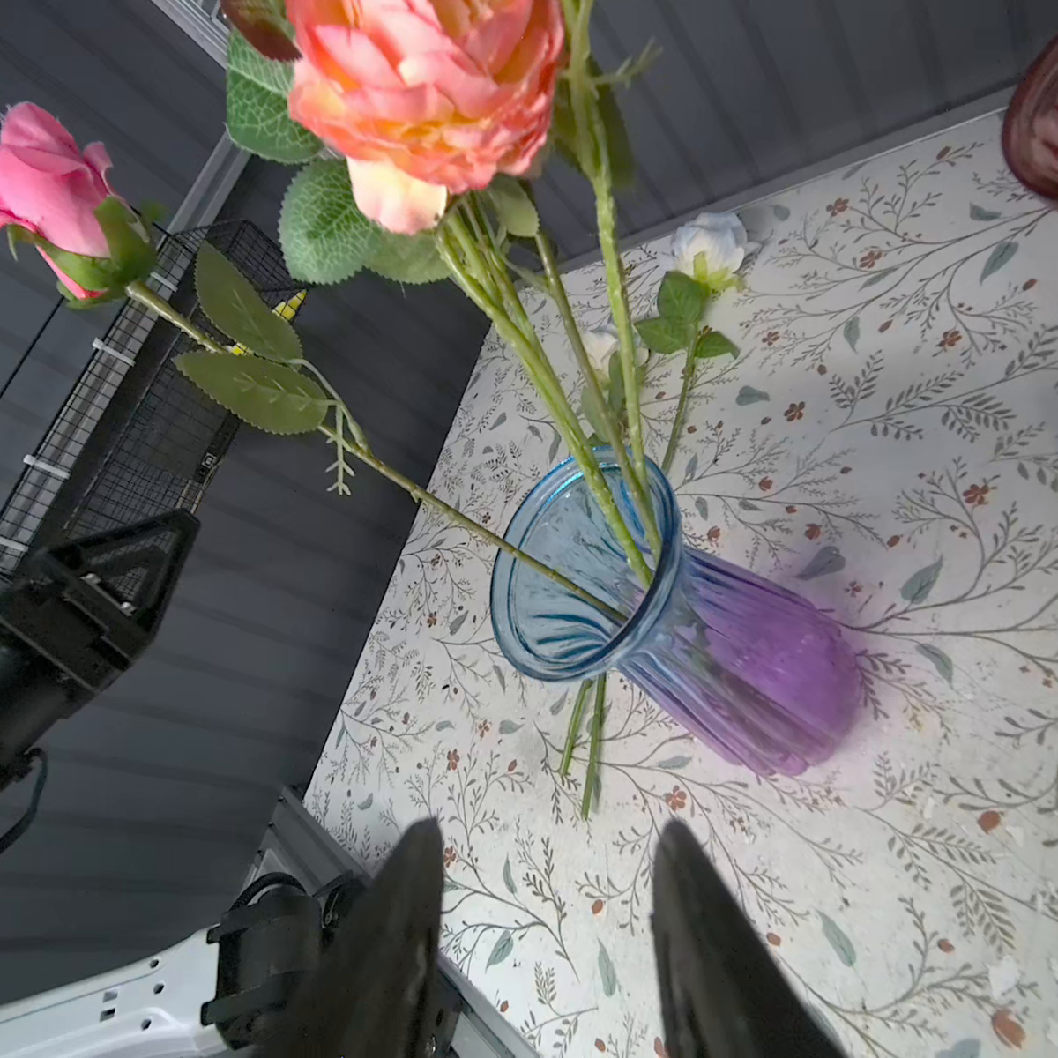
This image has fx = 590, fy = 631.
[INFO] line length the pink rose @ (422, 85) to the white rose @ (711, 244) (cm): 45.3
[INFO] the white rose @ (711, 244) width, estimated (cm): 6.4
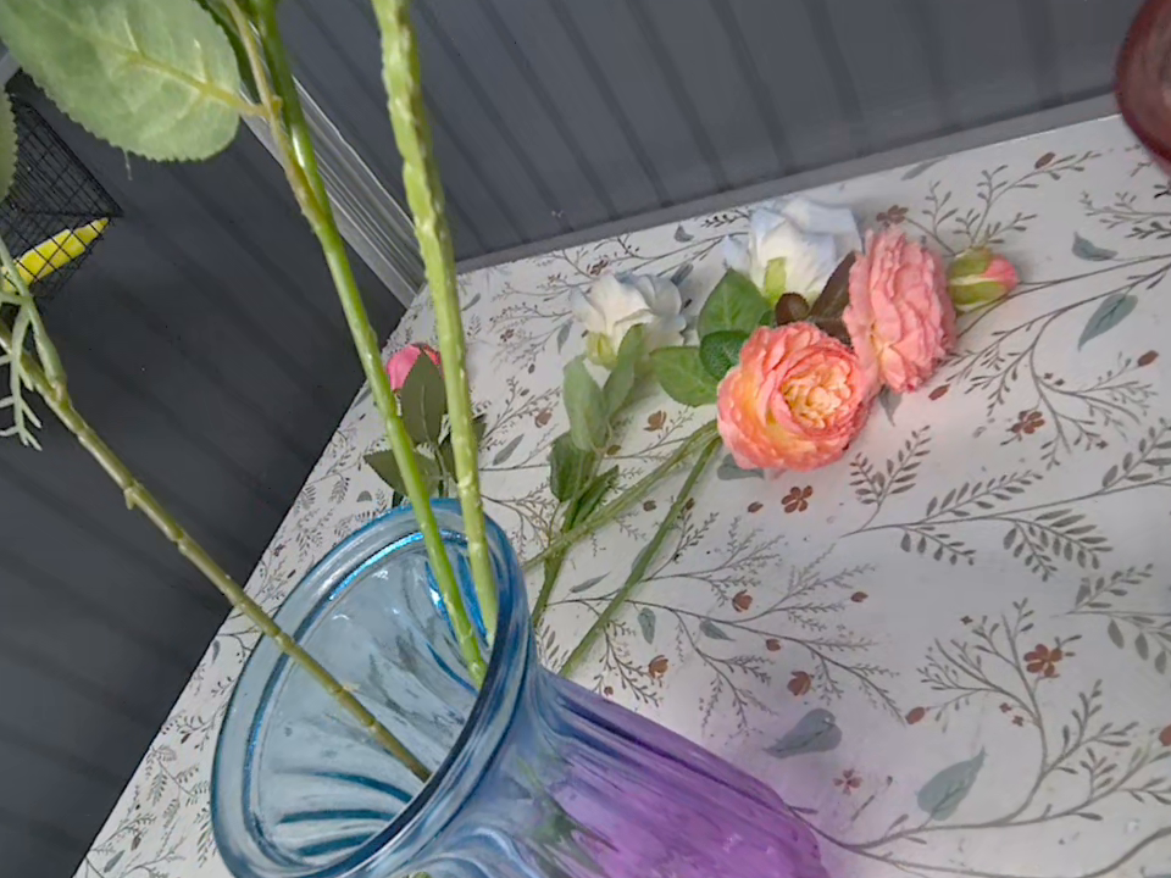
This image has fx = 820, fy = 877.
[INFO] line length the pink rose @ (799, 388) to the white rose @ (799, 235) (cm): 9.8
[INFO] the pink rose @ (799, 388) width, estimated (cm): 6.9
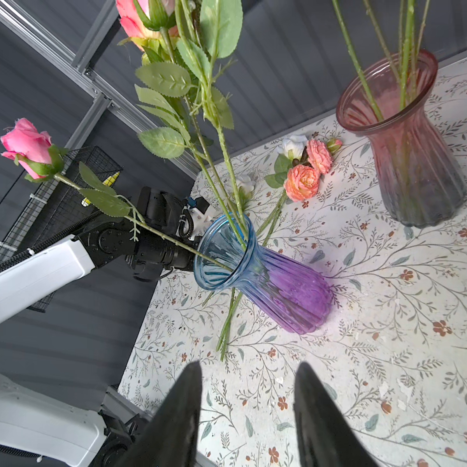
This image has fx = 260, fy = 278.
[INFO] line length the red vase @ (421, 180) to the pink rose @ (301, 182) (cm): 25.3
